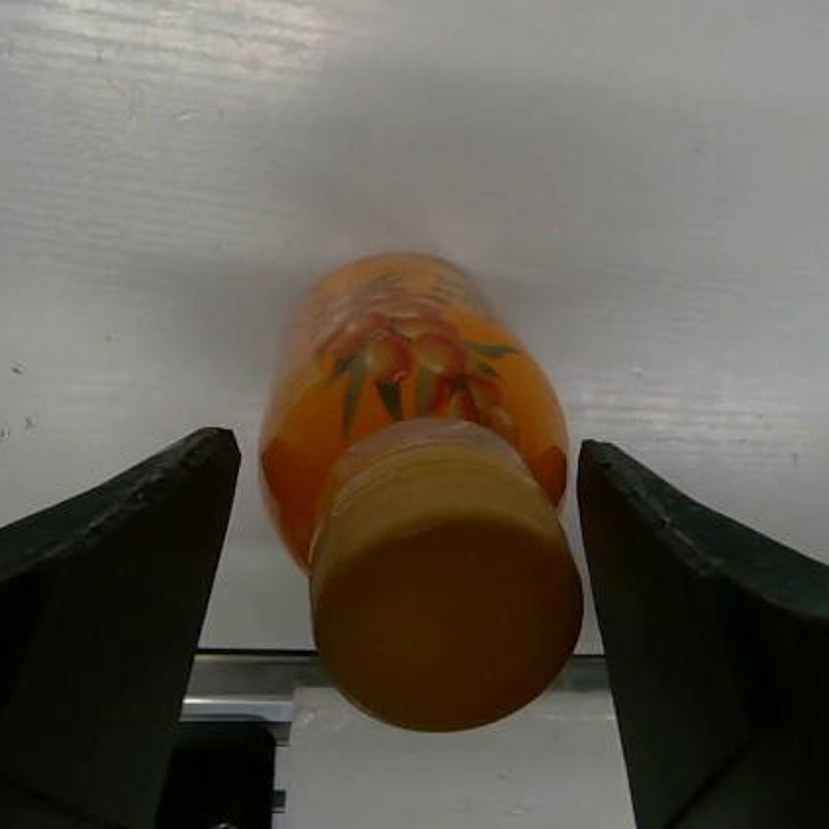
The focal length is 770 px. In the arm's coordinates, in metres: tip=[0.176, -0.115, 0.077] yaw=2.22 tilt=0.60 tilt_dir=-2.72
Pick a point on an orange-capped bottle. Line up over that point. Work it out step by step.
Orange-capped bottle: pixel (414, 445)
Spot straight below the gripper: (401, 451)
Error right in the picture ≈ -0.001 m
Error up in the picture ≈ 0.013 m
Picture right, in the arm's axes = (cos(yaw), sin(yaw)) = (cos(2.22), sin(2.22)) = (-0.605, 0.797)
Picture up, in the arm's axes = (-sin(yaw), cos(yaw)) = (-0.797, -0.605)
Move = error right × picture right + error up × picture up = -0.001 × (-0.605, 0.797) + 0.013 × (-0.797, -0.605) = (-0.010, -0.009) m
Target = tip + move = (0.176, -0.115) + (-0.010, -0.009) = (0.166, -0.124) m
Distance to move = √((-0.010)² + (-0.009)²) = 0.013 m
Lined up before moving (within 0.02 m)? 0.013 < 0.02, so yes
